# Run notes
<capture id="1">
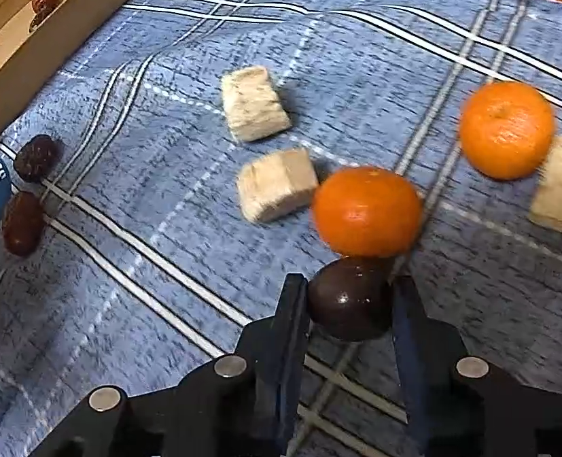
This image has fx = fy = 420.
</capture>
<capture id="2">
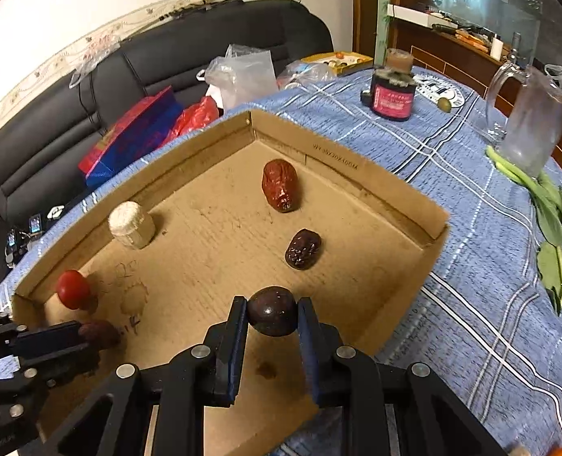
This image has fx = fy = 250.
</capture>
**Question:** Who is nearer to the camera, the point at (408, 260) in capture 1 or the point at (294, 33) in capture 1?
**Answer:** point at (408, 260) in capture 1

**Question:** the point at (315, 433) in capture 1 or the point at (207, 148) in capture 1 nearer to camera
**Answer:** point at (315, 433) in capture 1

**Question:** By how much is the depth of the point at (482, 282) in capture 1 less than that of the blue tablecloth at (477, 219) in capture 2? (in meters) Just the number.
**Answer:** 0.054

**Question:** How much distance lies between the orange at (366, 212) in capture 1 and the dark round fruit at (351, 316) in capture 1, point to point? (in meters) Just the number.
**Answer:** 0.030

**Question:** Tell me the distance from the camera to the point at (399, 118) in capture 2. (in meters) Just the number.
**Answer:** 0.265

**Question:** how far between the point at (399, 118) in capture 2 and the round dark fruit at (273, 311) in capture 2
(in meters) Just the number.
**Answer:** 0.281

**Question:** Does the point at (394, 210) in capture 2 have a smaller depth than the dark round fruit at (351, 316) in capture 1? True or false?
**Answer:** false

